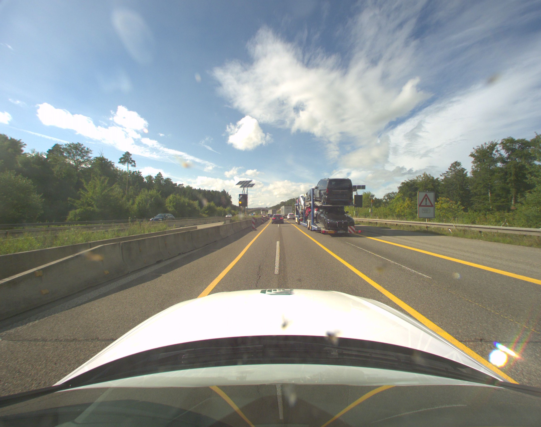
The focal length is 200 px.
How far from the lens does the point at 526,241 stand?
864 centimetres

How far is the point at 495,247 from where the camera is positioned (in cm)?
821

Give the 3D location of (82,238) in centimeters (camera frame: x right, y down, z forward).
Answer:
(-534, 72, 562)

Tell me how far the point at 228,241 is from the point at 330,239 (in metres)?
5.84

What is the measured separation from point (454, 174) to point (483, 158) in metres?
18.9

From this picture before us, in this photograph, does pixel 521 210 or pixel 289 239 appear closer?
pixel 289 239

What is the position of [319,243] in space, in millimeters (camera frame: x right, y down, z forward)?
(2293, 1545, 10342)

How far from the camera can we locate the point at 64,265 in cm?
401

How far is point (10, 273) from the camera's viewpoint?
12.4 feet

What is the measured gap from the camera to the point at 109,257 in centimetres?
500

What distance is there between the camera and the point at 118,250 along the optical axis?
528 cm

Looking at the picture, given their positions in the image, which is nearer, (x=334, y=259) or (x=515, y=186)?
(x=334, y=259)

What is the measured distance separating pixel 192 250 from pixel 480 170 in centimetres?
8345

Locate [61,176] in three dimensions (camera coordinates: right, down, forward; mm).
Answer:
(-50334, -8472, 47926)

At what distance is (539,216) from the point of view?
17658mm

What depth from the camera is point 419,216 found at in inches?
605

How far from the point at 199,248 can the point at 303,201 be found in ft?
59.2

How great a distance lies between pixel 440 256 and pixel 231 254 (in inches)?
287

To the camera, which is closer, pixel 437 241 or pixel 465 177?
pixel 437 241

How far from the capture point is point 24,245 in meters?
4.36

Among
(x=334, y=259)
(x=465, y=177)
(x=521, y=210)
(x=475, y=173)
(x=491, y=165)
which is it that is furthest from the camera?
(x=465, y=177)

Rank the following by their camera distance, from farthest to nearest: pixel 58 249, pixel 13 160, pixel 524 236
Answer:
pixel 13 160, pixel 524 236, pixel 58 249

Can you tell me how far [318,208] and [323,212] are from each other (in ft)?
11.7
